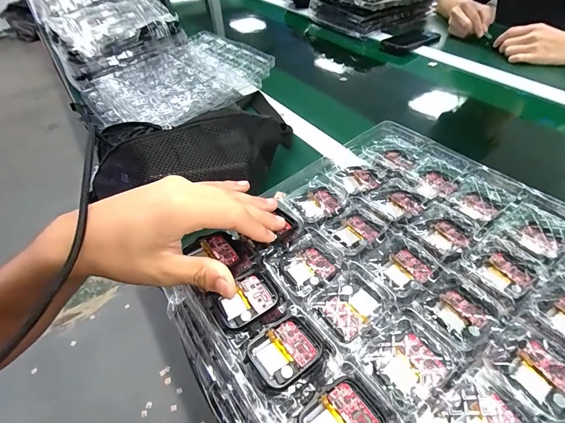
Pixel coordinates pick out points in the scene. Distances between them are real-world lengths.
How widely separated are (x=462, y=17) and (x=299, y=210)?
810 millimetres

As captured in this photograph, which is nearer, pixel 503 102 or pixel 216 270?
pixel 216 270

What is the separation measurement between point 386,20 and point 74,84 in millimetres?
781

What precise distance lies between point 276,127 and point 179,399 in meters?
0.852

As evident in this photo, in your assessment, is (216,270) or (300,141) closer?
(216,270)

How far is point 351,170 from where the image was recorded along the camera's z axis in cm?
34.1

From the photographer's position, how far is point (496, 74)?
0.711 metres

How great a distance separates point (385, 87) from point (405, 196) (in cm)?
91.3

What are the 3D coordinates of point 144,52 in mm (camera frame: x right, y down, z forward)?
(-302, -348, 717)

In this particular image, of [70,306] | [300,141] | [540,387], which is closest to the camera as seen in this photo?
[540,387]

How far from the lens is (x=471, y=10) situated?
2.595 ft

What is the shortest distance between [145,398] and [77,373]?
23.8 cm

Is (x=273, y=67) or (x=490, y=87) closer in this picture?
(x=273, y=67)

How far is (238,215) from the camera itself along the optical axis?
0.803 ft

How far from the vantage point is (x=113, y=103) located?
63.1 cm

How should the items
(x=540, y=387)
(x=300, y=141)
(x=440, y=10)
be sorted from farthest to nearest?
(x=440, y=10) > (x=300, y=141) > (x=540, y=387)

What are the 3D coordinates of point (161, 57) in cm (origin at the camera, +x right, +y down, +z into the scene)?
(-26.2, -33.2, 70.9)

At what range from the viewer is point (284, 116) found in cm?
60.7

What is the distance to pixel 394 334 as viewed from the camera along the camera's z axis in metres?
0.218

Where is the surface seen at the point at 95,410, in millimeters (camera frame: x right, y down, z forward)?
(-537, 572, 920)

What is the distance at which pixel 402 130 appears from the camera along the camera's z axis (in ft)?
1.225

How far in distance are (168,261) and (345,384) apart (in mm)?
140

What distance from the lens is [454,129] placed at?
3.410 feet
